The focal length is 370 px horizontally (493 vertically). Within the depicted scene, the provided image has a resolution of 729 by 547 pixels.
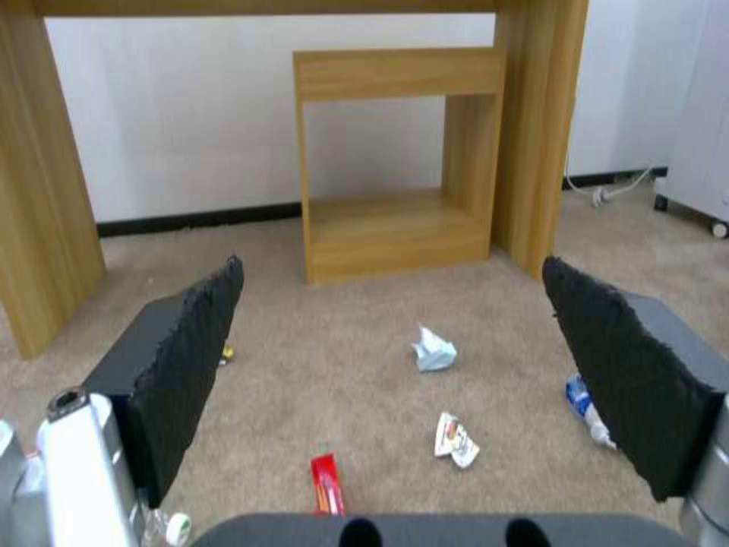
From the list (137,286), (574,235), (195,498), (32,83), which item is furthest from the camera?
(574,235)

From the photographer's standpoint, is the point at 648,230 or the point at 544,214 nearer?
the point at 544,214

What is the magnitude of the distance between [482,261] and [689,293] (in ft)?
1.782

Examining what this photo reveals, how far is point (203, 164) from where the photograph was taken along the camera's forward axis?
1382 mm

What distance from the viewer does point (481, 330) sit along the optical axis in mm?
873

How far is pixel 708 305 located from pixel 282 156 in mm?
1371

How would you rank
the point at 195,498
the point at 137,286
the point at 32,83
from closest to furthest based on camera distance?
the point at 195,498 → the point at 32,83 → the point at 137,286

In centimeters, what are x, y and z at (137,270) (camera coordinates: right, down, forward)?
(-73.3, -0.6, 116.2)

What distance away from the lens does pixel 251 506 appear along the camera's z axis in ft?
1.817

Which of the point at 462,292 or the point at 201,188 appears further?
the point at 201,188

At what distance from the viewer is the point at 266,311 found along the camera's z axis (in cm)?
96.6

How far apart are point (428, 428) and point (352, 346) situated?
24.7cm

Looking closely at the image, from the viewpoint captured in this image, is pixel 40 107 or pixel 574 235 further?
pixel 574 235

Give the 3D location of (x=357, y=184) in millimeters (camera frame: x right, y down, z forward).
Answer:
(-39, -273, 1500)

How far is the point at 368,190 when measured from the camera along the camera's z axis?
151.7cm

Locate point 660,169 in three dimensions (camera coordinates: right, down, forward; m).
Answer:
(1.433, -0.382, 1.771)

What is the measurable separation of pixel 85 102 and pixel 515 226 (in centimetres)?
148.3

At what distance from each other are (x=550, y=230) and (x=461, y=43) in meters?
0.750

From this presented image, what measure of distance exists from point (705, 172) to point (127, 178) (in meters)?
2.083

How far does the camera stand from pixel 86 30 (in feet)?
3.939

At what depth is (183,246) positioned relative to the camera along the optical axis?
51.14 inches

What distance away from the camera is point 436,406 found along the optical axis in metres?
0.696

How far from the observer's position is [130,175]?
1345mm
